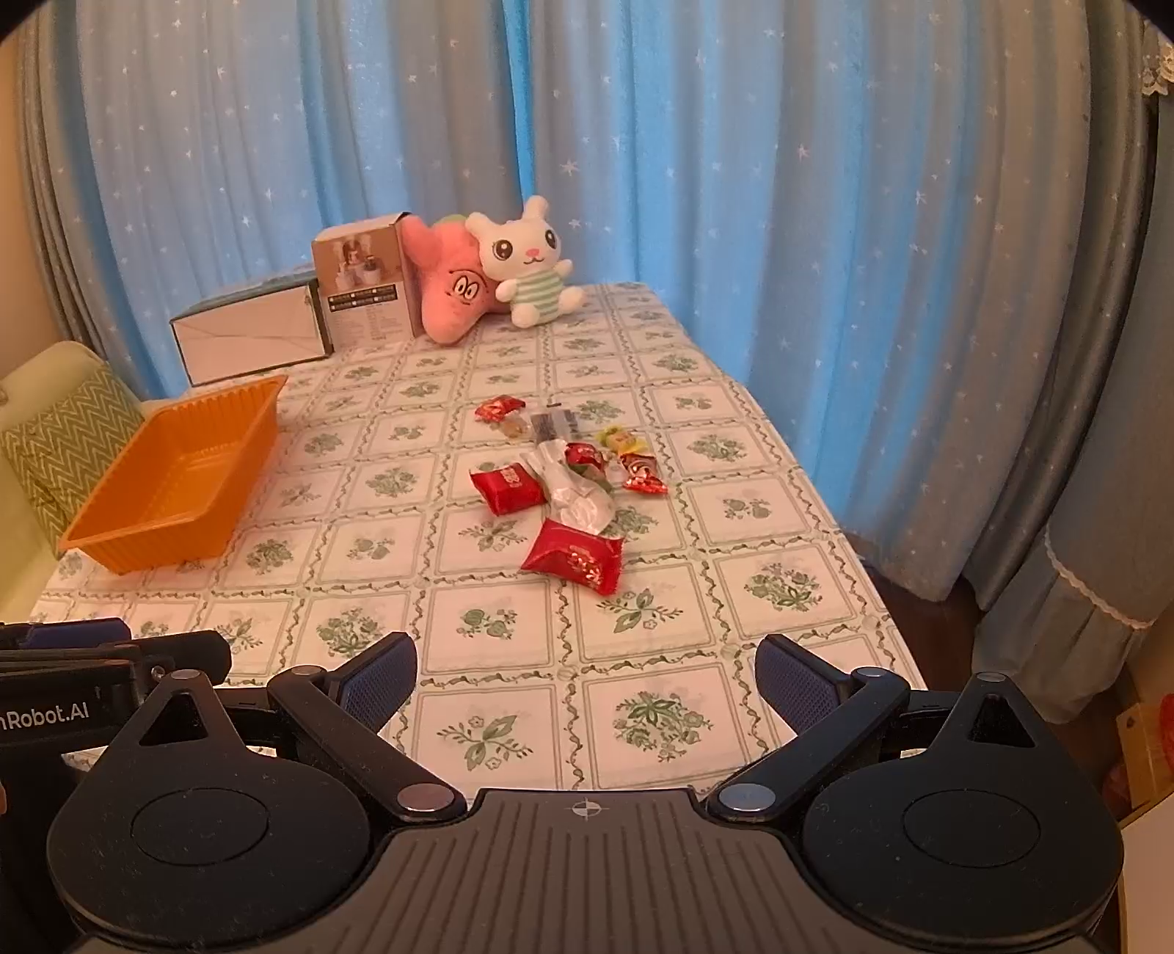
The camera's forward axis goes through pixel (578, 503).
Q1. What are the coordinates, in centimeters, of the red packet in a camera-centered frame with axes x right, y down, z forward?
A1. (-0.7, 3.2, 37.0)

